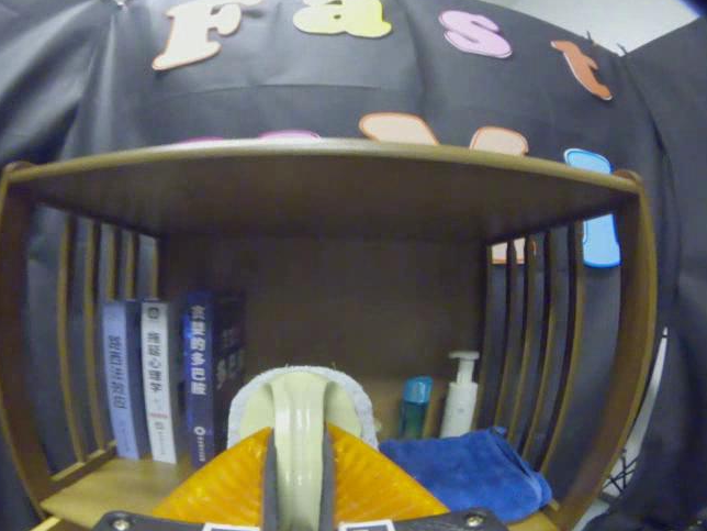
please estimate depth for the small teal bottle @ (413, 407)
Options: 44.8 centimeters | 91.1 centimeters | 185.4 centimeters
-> 44.8 centimeters
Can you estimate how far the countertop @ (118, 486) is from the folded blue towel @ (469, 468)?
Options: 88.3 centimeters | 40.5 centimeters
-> 40.5 centimeters
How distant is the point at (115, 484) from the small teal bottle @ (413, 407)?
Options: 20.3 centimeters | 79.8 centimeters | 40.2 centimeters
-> 40.2 centimeters
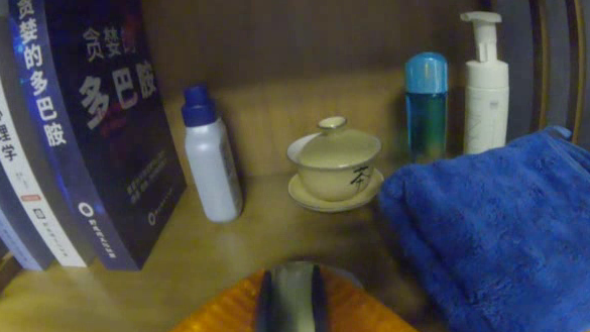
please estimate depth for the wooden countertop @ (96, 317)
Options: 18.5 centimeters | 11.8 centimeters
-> 18.5 centimeters
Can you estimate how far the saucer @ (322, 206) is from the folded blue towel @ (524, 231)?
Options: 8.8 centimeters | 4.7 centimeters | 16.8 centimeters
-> 16.8 centimeters
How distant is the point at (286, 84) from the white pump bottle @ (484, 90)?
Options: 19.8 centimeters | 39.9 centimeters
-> 19.8 centimeters
